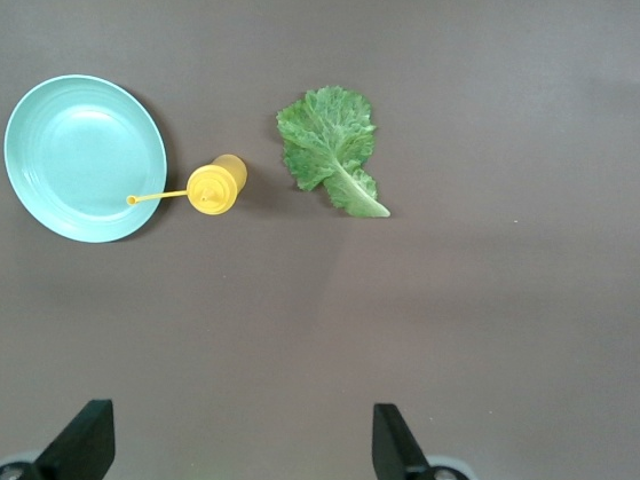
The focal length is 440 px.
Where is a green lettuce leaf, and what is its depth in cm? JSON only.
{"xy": [325, 130], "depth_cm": 52.0}
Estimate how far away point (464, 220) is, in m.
0.559
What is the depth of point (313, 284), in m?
0.591
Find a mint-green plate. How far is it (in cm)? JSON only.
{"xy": [84, 147], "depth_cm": 54.5}
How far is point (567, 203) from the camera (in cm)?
54.9
